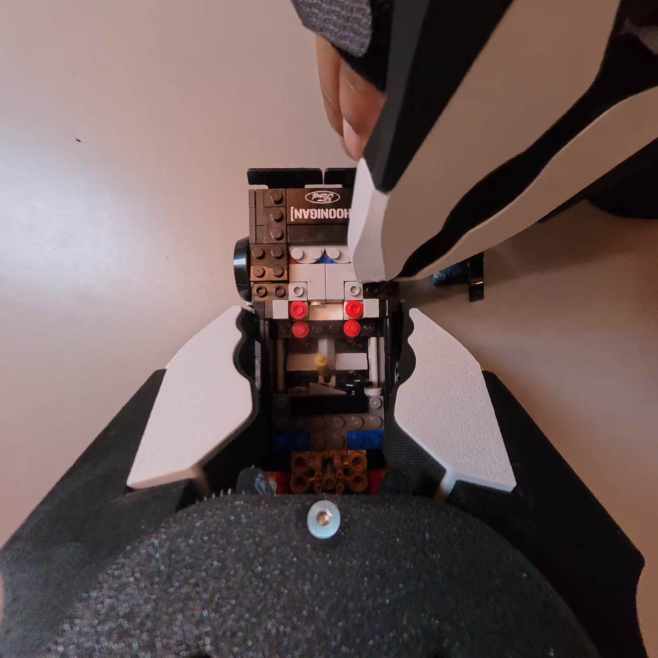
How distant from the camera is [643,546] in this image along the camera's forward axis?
143 mm

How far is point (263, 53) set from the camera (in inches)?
5.77

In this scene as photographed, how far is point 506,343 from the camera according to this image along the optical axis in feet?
0.476

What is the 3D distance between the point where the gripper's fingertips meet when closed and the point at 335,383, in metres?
0.038

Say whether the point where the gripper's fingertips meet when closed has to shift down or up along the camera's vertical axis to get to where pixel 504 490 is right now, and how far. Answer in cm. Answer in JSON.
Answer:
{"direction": "down", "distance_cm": 4.4}

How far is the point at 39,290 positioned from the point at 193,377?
0.417ft

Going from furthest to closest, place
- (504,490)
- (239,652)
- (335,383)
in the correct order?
(335,383) → (504,490) → (239,652)

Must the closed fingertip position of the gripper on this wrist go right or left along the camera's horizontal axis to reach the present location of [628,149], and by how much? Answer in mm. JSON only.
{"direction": "right", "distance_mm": 75}

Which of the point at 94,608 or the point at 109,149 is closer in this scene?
the point at 94,608

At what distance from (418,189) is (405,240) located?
1.9 centimetres

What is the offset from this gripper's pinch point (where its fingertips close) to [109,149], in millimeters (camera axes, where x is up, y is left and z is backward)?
(84, 113, -1)

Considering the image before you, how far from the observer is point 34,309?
0.141 meters

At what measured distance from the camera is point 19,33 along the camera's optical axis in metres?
0.144

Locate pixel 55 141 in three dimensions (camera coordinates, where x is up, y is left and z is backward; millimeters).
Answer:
(98, 142, -144)

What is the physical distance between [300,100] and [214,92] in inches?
1.79

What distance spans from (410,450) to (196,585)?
0.049m

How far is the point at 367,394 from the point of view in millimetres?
120

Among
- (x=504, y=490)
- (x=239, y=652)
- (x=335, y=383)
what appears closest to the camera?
(x=239, y=652)

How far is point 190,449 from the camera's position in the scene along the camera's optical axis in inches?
2.51

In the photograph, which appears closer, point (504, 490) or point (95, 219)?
point (504, 490)

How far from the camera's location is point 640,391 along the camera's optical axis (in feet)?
0.476

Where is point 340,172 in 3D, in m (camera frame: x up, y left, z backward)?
(0.069, -0.005, -0.121)

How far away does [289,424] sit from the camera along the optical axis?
119 mm

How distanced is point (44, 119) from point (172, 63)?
0.237ft

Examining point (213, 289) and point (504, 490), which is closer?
point (504, 490)

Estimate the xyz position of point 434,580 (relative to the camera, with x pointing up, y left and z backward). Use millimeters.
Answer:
(-38, -16, -42)

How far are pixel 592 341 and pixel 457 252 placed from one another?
0.366ft
